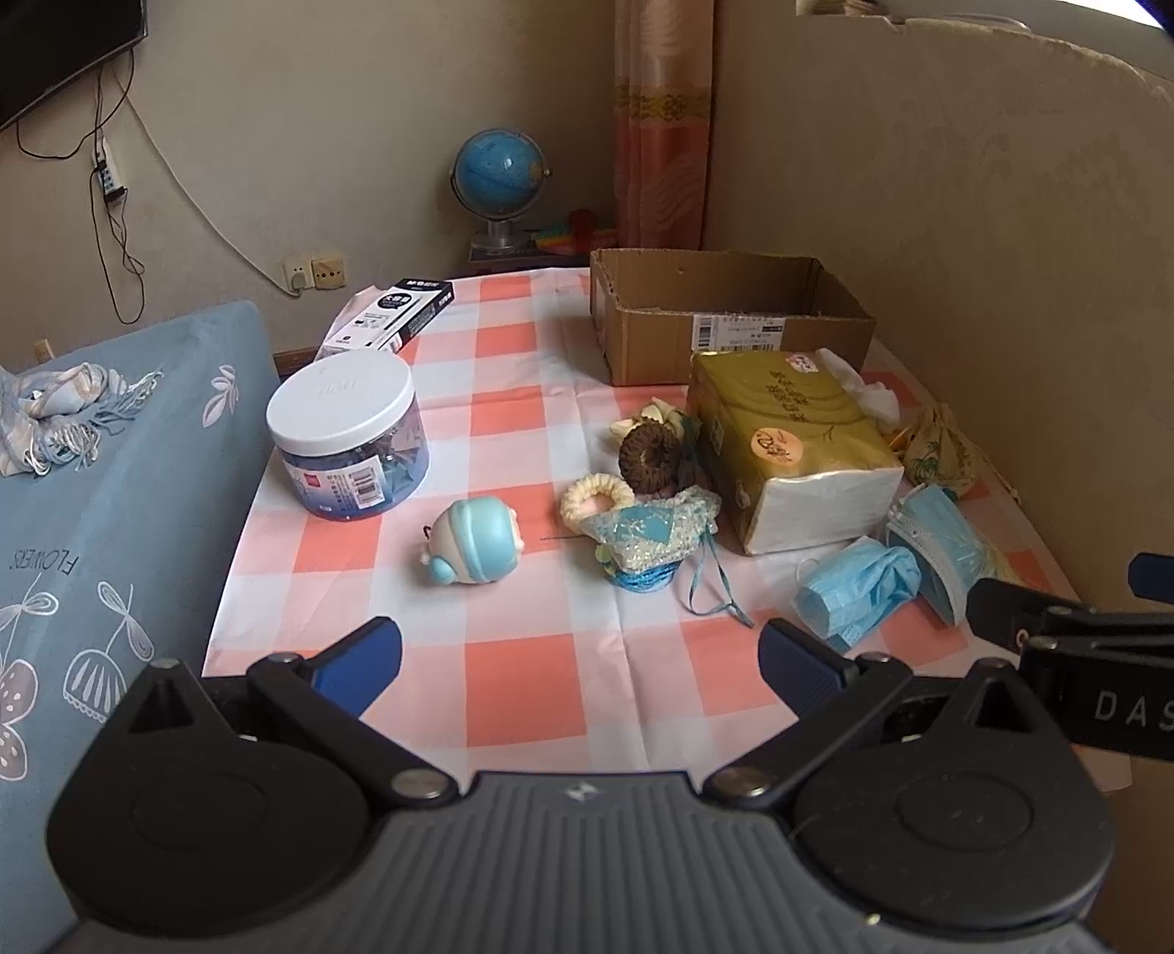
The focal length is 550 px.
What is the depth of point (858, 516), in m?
0.29
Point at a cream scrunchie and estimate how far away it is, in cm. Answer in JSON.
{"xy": [596, 485], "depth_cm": 33.4}
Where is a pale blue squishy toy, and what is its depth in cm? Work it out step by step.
Location: (475, 541)
Endpoints: (424, 548), (519, 534)
Span in the image = √((519 - 424)² + (548 - 534)²) = 96 px
Actual span ≈ 5.1 cm
Distance = focal length · actual span / span in the image = 550 · 5.1 / 96 = 29.2 cm
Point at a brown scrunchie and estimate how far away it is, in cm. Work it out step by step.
Location: (650, 452)
Endpoints: (629, 433), (671, 483)
Span in the image = √((671 - 629)² + (483 - 433)²) = 65 px
Actual span ≈ 4.2 cm
Distance = focal length · actual span / span in the image = 550 · 4.2 / 65 = 35.5 cm
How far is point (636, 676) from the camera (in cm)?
25.4
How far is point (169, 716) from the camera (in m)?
0.07
